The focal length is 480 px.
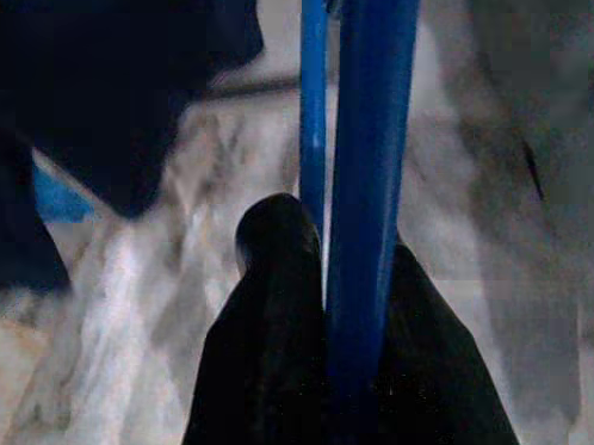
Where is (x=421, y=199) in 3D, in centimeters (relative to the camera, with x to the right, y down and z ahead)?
(20.6, -3.8, 80.7)

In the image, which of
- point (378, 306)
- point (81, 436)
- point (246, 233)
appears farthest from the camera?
point (81, 436)

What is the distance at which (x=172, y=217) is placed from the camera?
2.632ft

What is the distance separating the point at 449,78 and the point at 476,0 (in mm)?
139

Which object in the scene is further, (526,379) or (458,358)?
(526,379)

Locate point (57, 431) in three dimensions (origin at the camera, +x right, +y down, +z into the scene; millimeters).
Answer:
(-352, 307, 696)

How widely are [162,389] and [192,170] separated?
0.361 m

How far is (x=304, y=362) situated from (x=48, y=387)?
79.0 centimetres

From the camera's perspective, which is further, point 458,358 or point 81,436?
point 81,436

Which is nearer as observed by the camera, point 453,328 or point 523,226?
point 453,328

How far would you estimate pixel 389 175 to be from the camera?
55 mm

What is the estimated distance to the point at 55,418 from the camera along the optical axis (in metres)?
0.702

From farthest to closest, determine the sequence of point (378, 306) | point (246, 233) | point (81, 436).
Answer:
point (81, 436), point (246, 233), point (378, 306)

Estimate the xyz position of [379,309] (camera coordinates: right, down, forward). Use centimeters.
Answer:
(1.0, 1.0, 5.8)

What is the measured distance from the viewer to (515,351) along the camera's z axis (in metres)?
0.729

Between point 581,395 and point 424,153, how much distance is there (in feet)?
1.435

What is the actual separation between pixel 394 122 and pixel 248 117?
837mm

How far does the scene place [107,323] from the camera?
74.5 centimetres

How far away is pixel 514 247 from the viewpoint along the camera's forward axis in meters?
0.780

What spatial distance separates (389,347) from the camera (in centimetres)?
6.3

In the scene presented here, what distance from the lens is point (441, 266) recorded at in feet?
2.520

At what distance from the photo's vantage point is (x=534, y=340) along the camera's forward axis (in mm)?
734

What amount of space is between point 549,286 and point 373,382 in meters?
0.800
